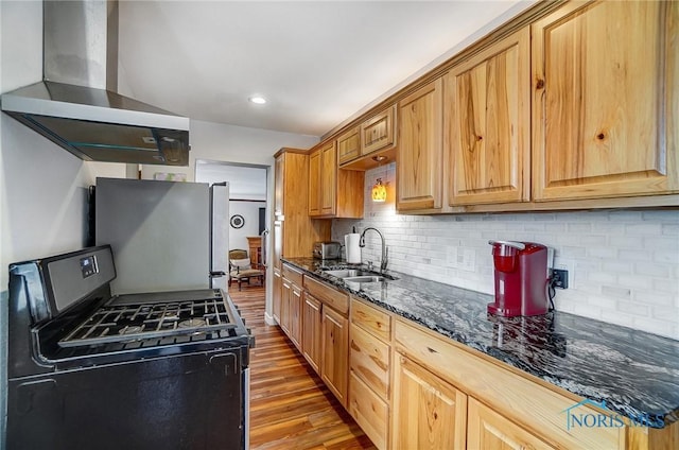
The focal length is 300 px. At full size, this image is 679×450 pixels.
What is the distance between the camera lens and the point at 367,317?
6.04 feet

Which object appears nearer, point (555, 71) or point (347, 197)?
point (555, 71)

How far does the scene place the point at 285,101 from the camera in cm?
303

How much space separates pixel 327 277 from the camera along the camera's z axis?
2.36 m

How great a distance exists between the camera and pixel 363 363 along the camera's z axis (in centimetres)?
189

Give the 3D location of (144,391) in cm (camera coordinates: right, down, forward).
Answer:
(-62, 53, 97)

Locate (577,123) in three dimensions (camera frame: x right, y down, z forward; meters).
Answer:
(0.87, -0.37, 1.11)

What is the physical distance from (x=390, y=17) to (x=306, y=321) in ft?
7.95

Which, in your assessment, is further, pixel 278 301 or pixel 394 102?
pixel 278 301

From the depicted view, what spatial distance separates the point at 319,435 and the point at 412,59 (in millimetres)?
2670

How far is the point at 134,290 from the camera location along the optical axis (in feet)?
5.61

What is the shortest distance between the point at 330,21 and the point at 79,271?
179 cm

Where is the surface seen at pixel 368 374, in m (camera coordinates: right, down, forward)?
(0.17, 0.89, 1.83)

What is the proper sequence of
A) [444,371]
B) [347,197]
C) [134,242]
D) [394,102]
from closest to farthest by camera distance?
[444,371], [134,242], [394,102], [347,197]

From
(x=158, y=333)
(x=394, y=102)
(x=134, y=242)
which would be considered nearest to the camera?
(x=158, y=333)

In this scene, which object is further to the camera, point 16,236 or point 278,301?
point 278,301

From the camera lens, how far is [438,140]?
5.75 ft

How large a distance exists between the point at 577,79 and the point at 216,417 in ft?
5.78

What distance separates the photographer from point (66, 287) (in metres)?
1.05

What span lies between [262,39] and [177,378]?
199 cm

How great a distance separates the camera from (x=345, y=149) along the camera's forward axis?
2848 mm

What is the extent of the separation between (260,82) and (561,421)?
112 inches

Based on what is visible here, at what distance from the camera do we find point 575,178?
1.13 metres
